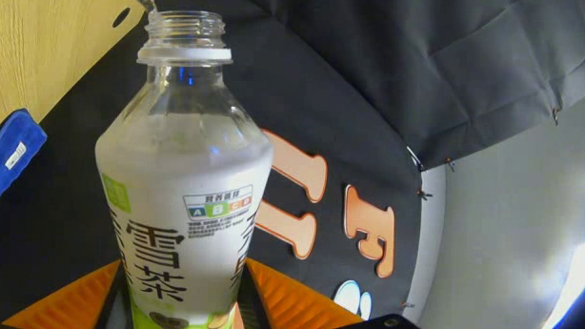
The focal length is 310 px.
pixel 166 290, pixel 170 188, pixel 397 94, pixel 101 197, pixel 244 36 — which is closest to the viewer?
pixel 170 188

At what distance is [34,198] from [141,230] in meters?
0.459

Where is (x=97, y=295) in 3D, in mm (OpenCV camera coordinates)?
(-69, 62, 92)

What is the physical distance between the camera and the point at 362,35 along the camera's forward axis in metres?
0.887

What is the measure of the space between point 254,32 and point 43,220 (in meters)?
0.712

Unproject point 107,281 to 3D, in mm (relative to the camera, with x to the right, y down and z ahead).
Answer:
(-72, 60, 103)

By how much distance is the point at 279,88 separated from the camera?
2.498 ft

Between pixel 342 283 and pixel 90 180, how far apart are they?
0.694m

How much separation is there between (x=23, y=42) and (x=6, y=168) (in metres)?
0.246

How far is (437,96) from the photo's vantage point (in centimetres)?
108.6

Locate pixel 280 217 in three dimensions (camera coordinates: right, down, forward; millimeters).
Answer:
(-21, 131, 660)

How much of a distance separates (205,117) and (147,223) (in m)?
0.037

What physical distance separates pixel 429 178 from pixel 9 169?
162.7 centimetres

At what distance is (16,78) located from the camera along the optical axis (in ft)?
0.882

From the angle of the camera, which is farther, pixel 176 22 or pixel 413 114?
pixel 413 114

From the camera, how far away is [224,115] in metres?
0.085

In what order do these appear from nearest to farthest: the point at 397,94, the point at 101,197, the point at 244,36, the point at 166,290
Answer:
the point at 166,290 → the point at 101,197 → the point at 244,36 → the point at 397,94

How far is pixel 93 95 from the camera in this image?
48.2 centimetres

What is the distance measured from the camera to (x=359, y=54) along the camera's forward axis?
0.939 m

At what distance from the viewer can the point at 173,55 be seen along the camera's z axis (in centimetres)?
7.7

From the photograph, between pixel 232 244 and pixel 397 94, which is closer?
pixel 232 244

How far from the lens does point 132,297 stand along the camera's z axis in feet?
0.337

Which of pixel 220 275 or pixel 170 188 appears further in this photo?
pixel 220 275
